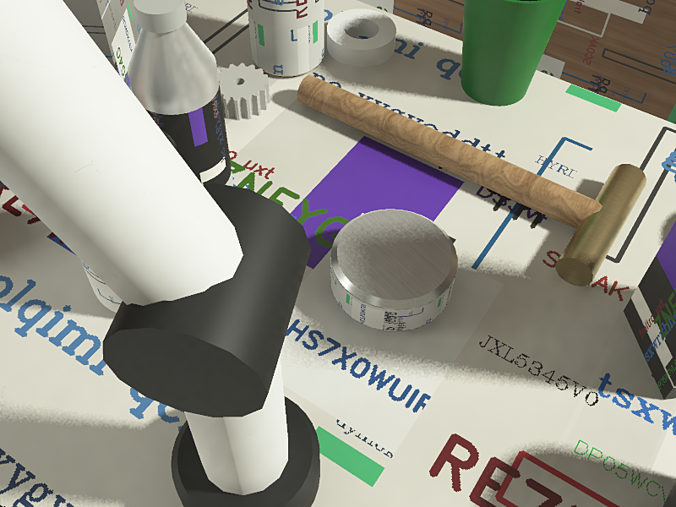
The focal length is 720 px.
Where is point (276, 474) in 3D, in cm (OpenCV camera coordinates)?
(-3.2, 11.6, 38.1)

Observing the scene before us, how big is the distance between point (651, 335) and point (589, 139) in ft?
0.676

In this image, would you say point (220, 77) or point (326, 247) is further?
point (220, 77)

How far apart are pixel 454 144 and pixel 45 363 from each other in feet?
1.095

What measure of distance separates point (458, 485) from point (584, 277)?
0.571 feet

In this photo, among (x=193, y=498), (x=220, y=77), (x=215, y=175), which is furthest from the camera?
(x=220, y=77)

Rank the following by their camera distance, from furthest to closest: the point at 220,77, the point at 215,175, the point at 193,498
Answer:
the point at 220,77 > the point at 215,175 > the point at 193,498

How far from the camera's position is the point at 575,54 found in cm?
87.8

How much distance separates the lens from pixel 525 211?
554 mm

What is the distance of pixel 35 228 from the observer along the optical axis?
1.760 ft

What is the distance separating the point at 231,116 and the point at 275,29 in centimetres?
8.1

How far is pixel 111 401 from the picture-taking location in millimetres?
451

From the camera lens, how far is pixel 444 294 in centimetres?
47.1

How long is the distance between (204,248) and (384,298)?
0.232m

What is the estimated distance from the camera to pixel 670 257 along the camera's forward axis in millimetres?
433

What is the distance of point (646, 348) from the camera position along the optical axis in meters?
0.471

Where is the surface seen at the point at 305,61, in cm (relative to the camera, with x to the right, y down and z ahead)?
(-2.9, -16.9, 63.7)

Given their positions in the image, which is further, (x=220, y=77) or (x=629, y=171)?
(x=220, y=77)

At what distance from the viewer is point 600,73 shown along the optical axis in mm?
875

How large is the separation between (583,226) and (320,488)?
26.1 centimetres

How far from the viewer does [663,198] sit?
0.565 m

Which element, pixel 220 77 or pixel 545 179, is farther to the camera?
pixel 220 77

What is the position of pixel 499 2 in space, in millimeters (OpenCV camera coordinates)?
(121, -188, 542)
